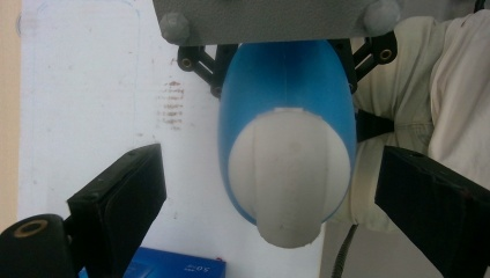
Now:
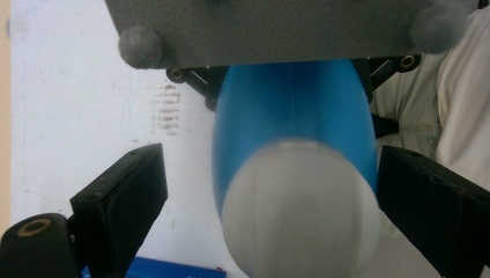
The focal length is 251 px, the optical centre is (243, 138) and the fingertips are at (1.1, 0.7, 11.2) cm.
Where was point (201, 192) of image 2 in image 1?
[203, 185]
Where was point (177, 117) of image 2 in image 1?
[181, 112]
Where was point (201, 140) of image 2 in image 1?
[204, 135]
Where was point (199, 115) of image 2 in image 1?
[202, 110]
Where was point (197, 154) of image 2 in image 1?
[199, 148]
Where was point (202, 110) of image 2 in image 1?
[205, 106]
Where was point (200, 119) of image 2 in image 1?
[203, 115]
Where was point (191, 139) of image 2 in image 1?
[194, 134]
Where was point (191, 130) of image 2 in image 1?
[194, 125]
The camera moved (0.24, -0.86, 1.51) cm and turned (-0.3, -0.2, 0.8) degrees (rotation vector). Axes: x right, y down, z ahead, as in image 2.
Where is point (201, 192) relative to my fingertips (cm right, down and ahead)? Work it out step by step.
Same point in image 1: (203, 185)
Lens distortion: small
Corrected for the turn = (203, 185) rotated by (0.3, 0.2, -0.8) degrees = (205, 184)
Disparity in y = 184 - 192 = -8 px, too small to triangulate
Depth ≈ 36.0 cm
Right of the camera = (x - centre x) * depth / focal length = (201 - 243) * 36.0 / 251 = -6.0 cm
Down from the camera = (y - centre y) * depth / focal length = (192 - 138) * 36.0 / 251 = 7.7 cm
From the fingertips = (right, down, depth) - fingertips = (-6.0, 7.7, 36.0) - (1.1, 0.7, 11.2) = (-7.1, 7.0, 24.8) cm
Between the fingers? no
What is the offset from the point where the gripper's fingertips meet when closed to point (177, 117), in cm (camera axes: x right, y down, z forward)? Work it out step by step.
Same point in image 1: (181, 112)
Lens distortion: small
Corrected for the turn = (181, 112) rotated by (0.3, 0.2, -0.8) degrees = (182, 112)
Disparity in x = 182 - 177 = 5 px, too small to triangulate
Depth ≈ 35.7 cm
Right of the camera = (x - centre x) * depth / focal length = (177 - 243) * 35.7 / 251 = -9.4 cm
Down from the camera = (y - centre y) * depth / focal length = (117 - 138) * 35.7 / 251 = -3.0 cm
From the fingertips = (right, down, depth) - fingertips = (-9.4, -3.0, 35.7) - (1.1, 0.7, 11.2) = (-10.5, -3.7, 24.5) cm
Between the fingers? no
